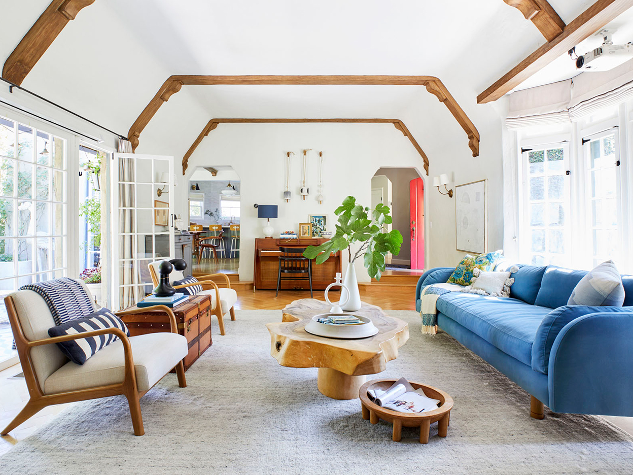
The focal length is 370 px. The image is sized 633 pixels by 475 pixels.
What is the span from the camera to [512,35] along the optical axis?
350cm

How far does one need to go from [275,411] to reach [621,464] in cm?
165

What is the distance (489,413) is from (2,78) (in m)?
3.98

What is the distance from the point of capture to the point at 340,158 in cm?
691

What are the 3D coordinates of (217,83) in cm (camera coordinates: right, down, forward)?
(-132, -205, 494)

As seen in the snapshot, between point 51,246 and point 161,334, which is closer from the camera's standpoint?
point 161,334

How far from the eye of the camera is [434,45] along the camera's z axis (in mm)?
4066

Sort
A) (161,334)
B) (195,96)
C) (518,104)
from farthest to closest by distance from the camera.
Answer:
(195,96) > (518,104) > (161,334)

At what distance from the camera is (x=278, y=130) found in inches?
270

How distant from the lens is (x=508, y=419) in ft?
6.73

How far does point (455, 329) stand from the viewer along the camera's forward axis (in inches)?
125

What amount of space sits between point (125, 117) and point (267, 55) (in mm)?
1916

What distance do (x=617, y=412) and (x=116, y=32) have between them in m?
4.66

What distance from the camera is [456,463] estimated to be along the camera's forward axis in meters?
1.66

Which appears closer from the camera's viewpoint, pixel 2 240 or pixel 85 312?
pixel 85 312

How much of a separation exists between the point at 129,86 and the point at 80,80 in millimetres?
762

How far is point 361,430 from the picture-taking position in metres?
1.93

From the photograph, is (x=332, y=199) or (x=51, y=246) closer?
(x=51, y=246)

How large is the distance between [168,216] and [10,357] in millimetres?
2638

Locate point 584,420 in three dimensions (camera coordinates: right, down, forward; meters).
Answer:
(1.46, 1.00, 2.05)

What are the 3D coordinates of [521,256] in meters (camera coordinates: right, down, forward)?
(2.40, 0.22, 4.40)

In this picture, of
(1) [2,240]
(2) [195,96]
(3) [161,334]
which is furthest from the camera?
(2) [195,96]

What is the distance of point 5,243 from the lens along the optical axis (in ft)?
9.44
